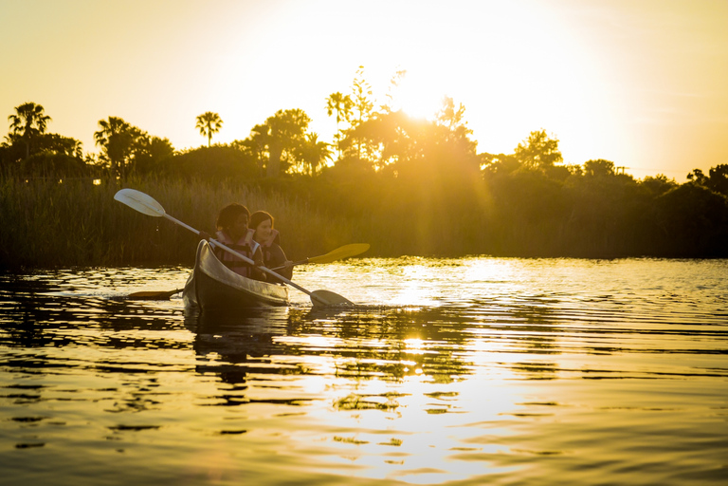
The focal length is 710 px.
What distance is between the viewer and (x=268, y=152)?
67.0 metres

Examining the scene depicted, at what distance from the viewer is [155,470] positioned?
2.72 metres

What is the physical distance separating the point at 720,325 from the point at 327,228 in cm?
1617

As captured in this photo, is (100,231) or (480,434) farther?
(100,231)

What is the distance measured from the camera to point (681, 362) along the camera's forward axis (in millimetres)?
5590

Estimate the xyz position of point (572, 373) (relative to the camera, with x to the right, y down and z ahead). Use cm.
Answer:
(146, 91, 498)

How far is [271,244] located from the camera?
10.6m

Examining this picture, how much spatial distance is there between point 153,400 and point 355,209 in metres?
33.5

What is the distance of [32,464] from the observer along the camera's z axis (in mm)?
2770

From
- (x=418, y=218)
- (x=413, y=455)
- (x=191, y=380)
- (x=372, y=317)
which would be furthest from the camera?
(x=418, y=218)

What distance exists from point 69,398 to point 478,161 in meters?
48.2

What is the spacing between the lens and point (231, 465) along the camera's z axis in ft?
9.17

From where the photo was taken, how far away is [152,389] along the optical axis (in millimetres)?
4191

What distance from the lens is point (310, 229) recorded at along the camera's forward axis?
2242 centimetres

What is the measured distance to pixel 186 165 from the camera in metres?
43.9

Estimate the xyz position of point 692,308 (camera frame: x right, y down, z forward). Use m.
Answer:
(4.84, 0.97, 10.45)

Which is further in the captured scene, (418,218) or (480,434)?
(418,218)

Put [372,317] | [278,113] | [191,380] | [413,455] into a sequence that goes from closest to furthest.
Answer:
[413,455], [191,380], [372,317], [278,113]

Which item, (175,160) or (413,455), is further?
(175,160)

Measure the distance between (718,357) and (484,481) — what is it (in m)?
4.10

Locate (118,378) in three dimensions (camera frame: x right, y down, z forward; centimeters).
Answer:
(-157, 86, 454)

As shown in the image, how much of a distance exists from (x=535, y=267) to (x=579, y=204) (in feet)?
65.3

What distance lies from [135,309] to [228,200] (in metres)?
11.6
